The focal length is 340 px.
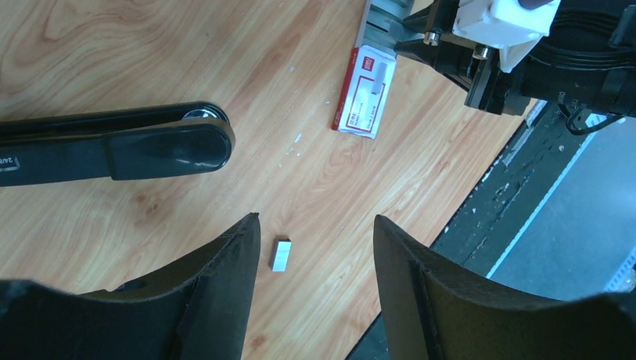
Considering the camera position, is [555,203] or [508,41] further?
[555,203]

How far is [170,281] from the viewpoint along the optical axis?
7.5cm

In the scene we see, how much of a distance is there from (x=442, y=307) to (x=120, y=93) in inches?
8.94

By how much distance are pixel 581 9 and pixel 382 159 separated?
19.3cm

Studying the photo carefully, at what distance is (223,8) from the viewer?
226mm

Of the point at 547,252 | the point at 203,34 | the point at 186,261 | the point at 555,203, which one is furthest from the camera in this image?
the point at 547,252

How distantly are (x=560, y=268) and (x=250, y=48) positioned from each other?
0.562 meters

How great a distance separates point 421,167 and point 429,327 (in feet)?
0.932

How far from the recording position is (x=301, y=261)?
31.6 cm

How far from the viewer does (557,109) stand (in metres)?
0.408

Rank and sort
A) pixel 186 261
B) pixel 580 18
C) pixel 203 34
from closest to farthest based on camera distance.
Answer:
pixel 186 261
pixel 580 18
pixel 203 34

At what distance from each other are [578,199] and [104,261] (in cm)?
58.7

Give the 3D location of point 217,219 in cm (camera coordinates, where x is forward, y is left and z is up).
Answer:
(26.9, 8.0, -3.1)

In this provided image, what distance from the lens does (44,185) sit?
0.213m

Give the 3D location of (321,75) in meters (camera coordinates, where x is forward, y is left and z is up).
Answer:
(0.271, -0.003, 0.084)

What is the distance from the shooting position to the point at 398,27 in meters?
0.279

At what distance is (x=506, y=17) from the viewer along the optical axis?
0.269 ft

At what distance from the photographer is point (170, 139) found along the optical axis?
17.6cm

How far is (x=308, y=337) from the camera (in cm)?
34.8

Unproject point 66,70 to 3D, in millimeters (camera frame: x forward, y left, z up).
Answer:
(201, 151, 66)

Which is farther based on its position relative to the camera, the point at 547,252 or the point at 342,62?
the point at 547,252

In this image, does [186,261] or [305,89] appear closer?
[186,261]

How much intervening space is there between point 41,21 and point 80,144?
0.082m
